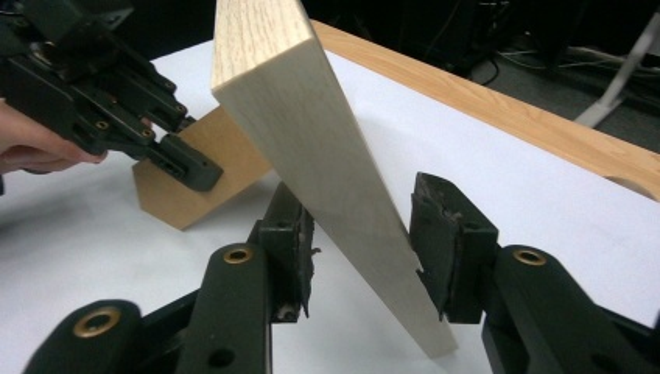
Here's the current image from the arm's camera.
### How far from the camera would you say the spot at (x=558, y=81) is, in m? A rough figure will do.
Its depth is about 1.53 m.

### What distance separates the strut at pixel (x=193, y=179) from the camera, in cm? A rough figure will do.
21 cm or so.

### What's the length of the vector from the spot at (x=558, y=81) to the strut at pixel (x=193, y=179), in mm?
Roughly 1793 mm in a straight line.

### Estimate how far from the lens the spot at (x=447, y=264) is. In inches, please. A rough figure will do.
Approximately 3 in.

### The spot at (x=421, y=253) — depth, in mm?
I'd estimate 91 mm.

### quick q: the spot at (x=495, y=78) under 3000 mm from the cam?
yes

